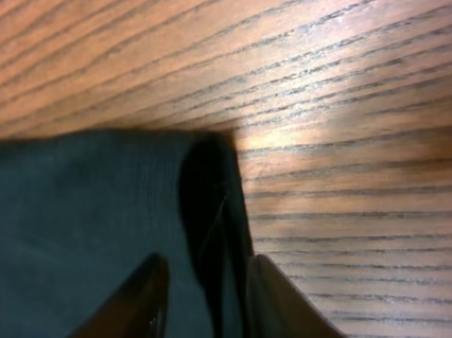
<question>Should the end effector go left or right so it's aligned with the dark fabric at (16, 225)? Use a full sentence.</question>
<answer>Compared with the jaws, the dark fabric at (16, 225) is off to the left.</answer>
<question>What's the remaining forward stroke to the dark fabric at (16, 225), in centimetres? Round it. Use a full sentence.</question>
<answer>The fingertips would come level with the dark fabric at (16, 225) after a forward move of 9cm.</answer>
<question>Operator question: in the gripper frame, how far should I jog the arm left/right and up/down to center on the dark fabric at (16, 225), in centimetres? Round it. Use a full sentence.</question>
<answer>The sideways and vertical offset from the gripper's axis to the dark fabric at (16, 225) is 11cm to the left and 5cm down.</answer>
